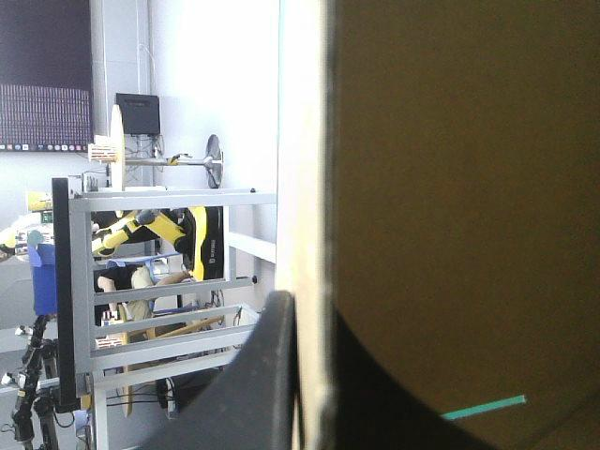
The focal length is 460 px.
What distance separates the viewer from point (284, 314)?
100 mm

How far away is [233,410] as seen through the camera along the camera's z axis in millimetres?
68

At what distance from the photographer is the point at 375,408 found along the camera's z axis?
68mm

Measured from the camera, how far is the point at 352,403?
6.9cm

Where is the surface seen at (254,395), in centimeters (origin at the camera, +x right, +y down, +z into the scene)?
(-0.6, 3.0, 7.2)

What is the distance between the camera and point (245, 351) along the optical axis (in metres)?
0.087

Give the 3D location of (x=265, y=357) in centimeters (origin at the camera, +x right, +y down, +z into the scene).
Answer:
(-0.5, 2.8, 8.4)

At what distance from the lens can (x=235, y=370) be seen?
0.080 meters

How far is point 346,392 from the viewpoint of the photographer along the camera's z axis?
0.072 meters

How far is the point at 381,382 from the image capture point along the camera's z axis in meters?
0.075

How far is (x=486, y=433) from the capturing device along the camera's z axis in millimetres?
183
